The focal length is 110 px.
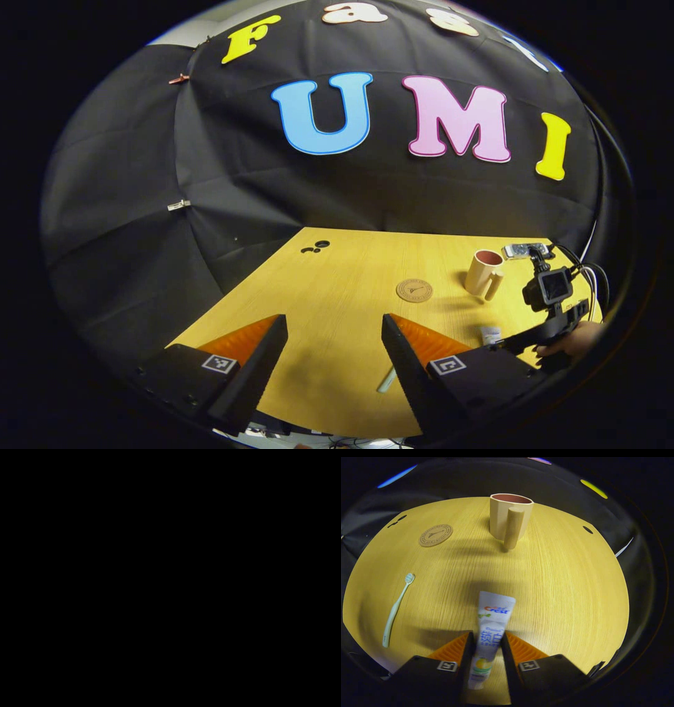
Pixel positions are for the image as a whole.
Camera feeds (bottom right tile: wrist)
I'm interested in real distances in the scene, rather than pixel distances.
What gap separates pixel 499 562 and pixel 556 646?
190 millimetres

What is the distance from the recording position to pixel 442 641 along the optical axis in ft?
0.392

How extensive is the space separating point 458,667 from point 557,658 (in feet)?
0.270

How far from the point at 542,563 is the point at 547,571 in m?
0.020

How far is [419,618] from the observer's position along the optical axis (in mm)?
126

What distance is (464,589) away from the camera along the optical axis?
16.1 centimetres

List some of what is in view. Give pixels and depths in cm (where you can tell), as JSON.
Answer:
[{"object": "round brown cork-like coaster", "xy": [436, 535], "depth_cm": 20.5}, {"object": "light wooden desktop", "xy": [558, 589], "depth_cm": 18.6}, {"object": "white printed plastic toothpaste tube", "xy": [489, 630], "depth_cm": 12.5}, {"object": "pale green slender plastic toothbrush", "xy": [390, 620]}]

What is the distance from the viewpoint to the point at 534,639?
144 millimetres

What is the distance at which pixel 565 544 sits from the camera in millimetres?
247

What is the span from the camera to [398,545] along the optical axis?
0.597 ft

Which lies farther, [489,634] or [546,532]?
[546,532]

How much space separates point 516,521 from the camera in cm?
13.2

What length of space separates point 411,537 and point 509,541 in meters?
0.269

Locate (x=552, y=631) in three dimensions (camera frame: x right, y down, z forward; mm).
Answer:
(76, 86, 153)

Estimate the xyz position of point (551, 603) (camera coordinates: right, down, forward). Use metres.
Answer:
(0.074, 0.039, 0.172)

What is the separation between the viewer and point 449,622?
134 mm

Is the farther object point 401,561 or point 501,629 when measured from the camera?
point 401,561
